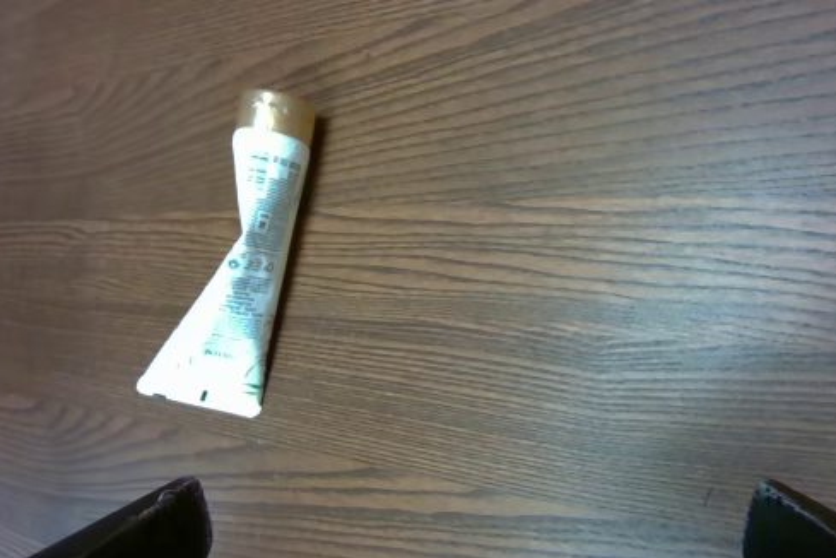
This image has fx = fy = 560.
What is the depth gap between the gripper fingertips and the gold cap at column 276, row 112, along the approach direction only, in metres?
~0.284 metres
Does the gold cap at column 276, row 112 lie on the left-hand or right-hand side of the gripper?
Left
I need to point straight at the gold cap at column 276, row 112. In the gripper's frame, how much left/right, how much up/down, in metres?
0.123 metres left, 0.038 metres up
